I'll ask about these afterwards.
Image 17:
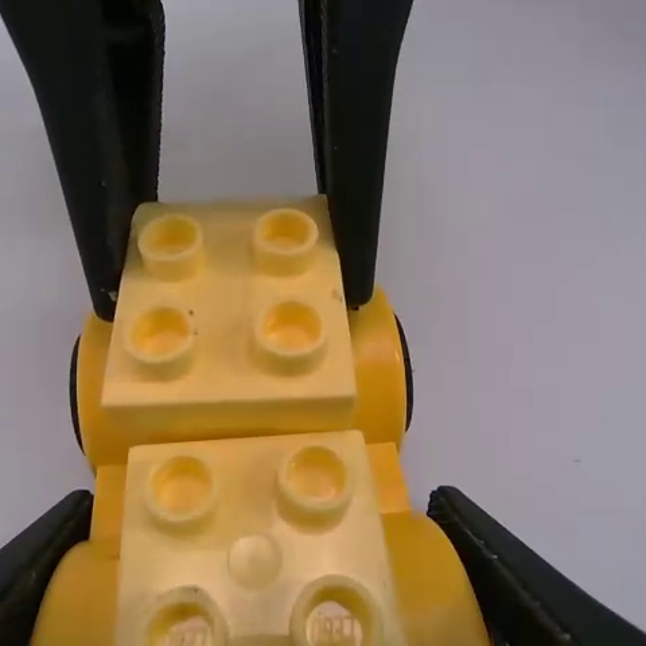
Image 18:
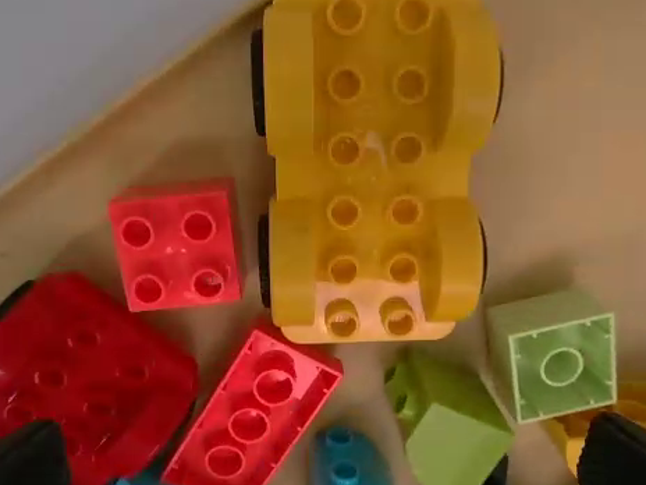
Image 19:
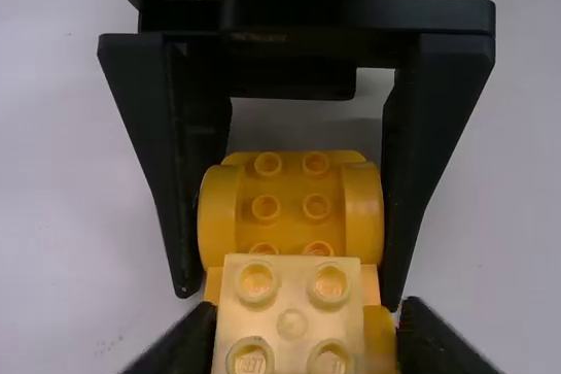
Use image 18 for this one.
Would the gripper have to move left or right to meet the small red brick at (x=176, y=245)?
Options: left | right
left

